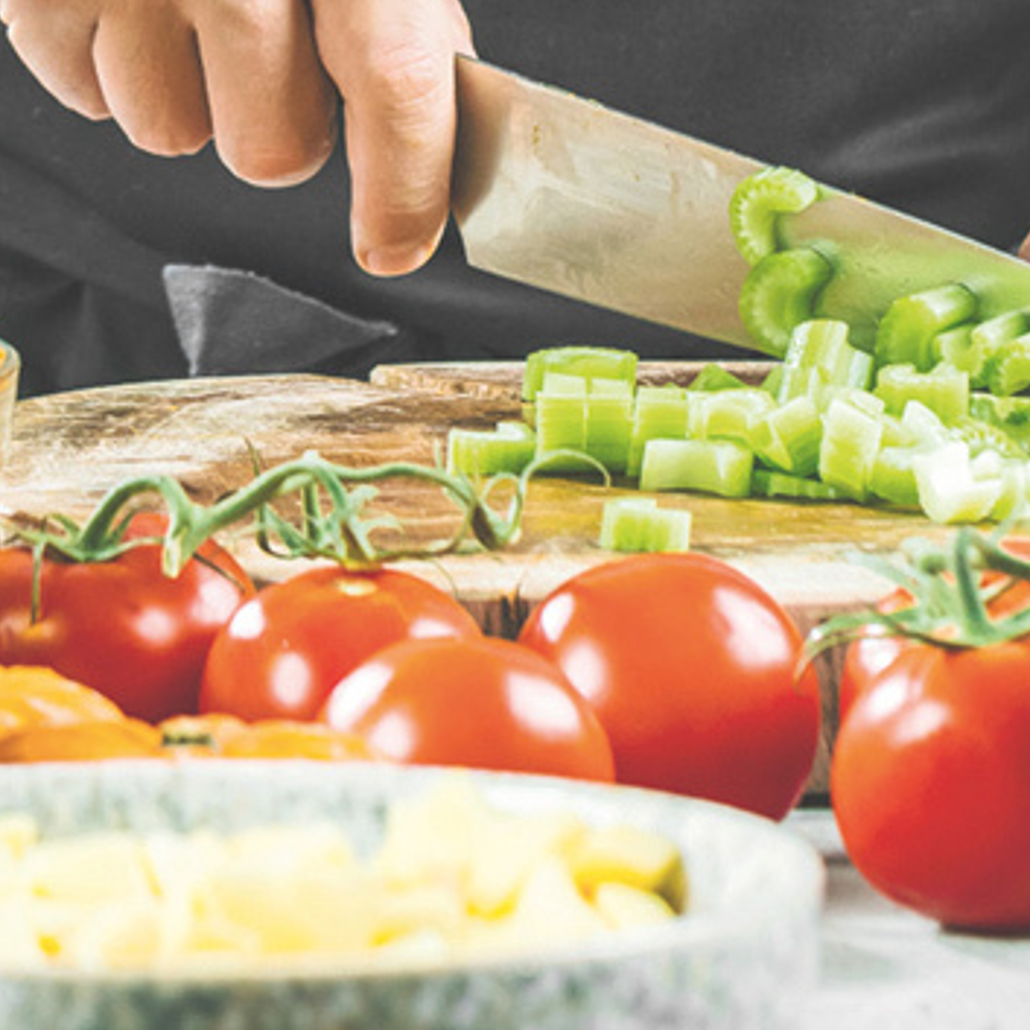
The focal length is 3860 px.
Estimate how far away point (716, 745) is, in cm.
72.1
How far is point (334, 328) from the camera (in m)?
1.150
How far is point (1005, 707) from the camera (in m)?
0.674
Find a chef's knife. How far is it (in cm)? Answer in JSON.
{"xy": [681, 237], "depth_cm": 102.2}
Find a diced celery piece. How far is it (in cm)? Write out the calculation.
Location: (695, 468)
Endpoints: (640, 465), (748, 468)
Span in the image = √((748 − 640)² + (468 − 465)²) = 108 px
Real span ≈ 2.7 cm
Distance = focal length × real span ÷ span in the image = 3860 × 2.7 ÷ 108 = 96.5 cm
